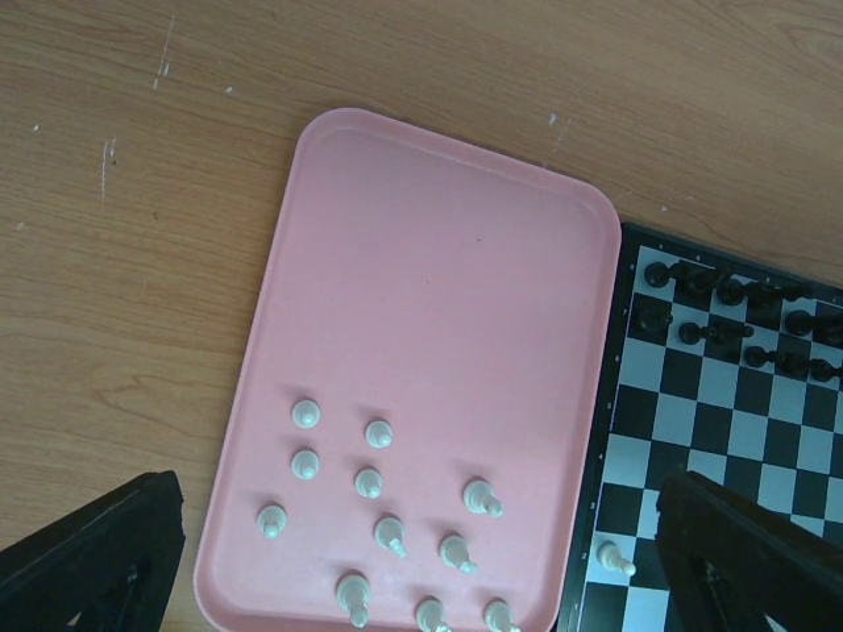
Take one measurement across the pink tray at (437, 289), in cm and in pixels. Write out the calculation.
Actual size ≈ 22.0 cm
Edges: (245, 358), (586, 439)
Size in pixels = √((586 - 245)² + (439 - 358)²) = 350 px
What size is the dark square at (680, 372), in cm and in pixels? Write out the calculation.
Actual size ≈ 3.0 cm
Edges: (677, 395), (684, 353)
Size in pixels = √((684 - 677)² + (395 - 353)²) = 43 px
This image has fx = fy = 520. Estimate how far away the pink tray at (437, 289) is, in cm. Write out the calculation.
Depth = focal length · actual size / size in pixels = 520 · 22.0 / 350 = 32.7 cm
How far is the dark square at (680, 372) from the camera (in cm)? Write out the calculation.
Depth = focal length · actual size / size in pixels = 520 · 3.0 / 43 = 36.3 cm
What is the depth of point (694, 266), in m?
0.361
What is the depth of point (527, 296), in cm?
34.0
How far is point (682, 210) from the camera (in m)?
0.380
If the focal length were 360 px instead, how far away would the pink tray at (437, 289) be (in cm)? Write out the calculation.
Depth = focal length · actual size / size in pixels = 360 · 22.0 / 350 = 22.6 cm
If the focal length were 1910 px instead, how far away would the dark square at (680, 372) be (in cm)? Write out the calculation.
Depth = focal length · actual size / size in pixels = 1910 · 3.0 / 43 = 133.3 cm
